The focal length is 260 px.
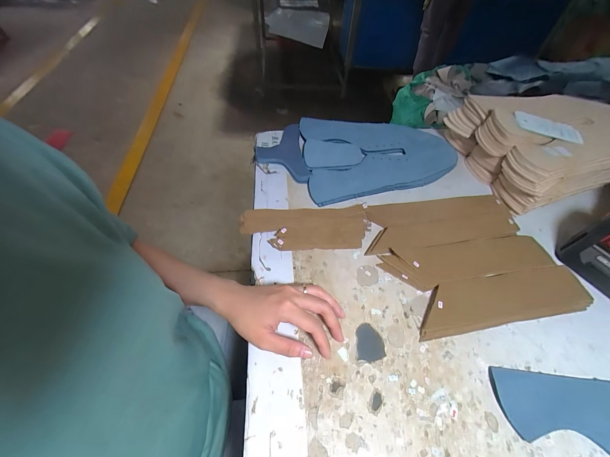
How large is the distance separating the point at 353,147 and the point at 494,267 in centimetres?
30.8

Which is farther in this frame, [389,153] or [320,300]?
[389,153]

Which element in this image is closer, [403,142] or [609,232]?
[609,232]

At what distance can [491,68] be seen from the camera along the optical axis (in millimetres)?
1136

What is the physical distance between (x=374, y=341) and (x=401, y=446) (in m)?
0.10

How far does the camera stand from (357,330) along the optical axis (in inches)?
12.74

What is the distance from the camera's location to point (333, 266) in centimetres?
37.5

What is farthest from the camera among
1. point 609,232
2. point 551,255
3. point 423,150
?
point 423,150

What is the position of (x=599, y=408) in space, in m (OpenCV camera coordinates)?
(0.320, 0.195, 0.283)

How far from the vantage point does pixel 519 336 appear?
0.33 metres

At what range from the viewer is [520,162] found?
1.346ft

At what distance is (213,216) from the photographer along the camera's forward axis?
1.53 meters

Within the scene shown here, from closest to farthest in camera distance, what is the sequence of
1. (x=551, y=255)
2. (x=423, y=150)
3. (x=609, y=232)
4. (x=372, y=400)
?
1. (x=372, y=400)
2. (x=609, y=232)
3. (x=551, y=255)
4. (x=423, y=150)

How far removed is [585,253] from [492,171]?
18.0 centimetres

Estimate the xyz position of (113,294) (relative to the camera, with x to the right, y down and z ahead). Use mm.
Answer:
(-139, 48, 189)

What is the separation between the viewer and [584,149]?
0.41m

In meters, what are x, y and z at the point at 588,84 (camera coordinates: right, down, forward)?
(1.130, -0.575, 1.041)

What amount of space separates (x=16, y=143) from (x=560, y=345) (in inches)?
22.79

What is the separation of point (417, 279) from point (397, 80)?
2.20 m

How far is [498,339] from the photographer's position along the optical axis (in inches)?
12.76

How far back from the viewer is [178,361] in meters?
0.24

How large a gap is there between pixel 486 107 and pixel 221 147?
1706mm

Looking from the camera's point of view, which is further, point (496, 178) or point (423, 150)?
point (423, 150)
